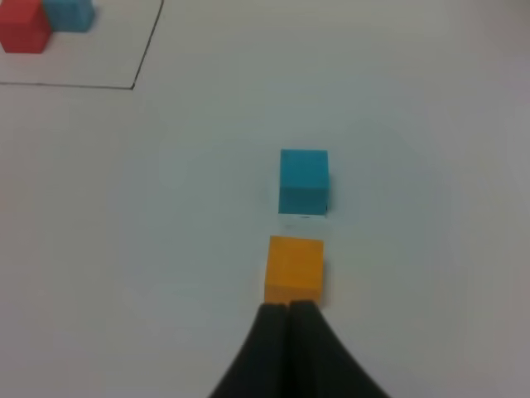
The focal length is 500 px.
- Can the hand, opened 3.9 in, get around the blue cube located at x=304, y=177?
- yep
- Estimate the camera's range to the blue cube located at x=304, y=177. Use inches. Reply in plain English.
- The distance between the lens and the blue cube located at x=304, y=177 is 16.1 in.
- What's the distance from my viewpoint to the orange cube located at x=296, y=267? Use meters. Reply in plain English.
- In camera coordinates, the orange cube located at x=296, y=267 has a depth of 0.362 m.
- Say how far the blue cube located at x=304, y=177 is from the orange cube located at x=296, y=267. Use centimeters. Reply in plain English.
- The direct distance between the blue cube located at x=304, y=177 and the orange cube located at x=296, y=267 works out to 8.2 cm.
